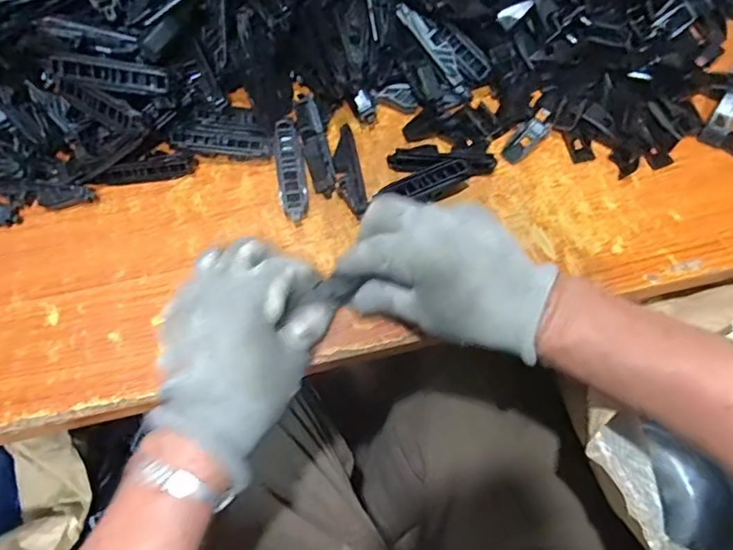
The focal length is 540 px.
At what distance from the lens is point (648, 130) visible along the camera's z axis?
1.417ft

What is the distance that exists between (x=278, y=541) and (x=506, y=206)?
1.044 feet

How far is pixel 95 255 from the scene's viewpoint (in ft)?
1.30

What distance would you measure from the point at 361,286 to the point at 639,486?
0.22 metres

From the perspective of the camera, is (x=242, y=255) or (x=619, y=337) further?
(x=242, y=255)

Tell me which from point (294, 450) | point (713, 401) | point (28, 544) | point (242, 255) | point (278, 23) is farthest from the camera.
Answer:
point (28, 544)

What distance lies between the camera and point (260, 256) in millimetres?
349

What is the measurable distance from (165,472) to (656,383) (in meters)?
0.26

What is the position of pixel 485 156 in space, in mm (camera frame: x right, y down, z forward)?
(91, -91, 417)

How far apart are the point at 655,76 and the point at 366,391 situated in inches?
25.21

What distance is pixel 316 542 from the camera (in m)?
0.45

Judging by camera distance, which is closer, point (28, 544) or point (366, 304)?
point (366, 304)

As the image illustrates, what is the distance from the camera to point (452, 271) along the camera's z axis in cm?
30.8

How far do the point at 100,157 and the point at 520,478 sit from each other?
1.350ft

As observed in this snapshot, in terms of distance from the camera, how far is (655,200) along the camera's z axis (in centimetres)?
41.6

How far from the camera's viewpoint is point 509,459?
0.45 m

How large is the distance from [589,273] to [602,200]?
6.4 cm

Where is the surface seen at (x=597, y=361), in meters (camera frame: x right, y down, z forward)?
(0.126, 0.048, 0.297)

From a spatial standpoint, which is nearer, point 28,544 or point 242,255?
point 242,255

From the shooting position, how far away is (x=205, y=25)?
0.40 metres

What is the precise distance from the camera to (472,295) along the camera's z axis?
0.31 m

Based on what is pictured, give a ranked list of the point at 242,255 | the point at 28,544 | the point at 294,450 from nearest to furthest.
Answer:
1. the point at 242,255
2. the point at 294,450
3. the point at 28,544

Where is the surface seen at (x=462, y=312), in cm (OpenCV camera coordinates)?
(5.5, 2.1, 31.4)
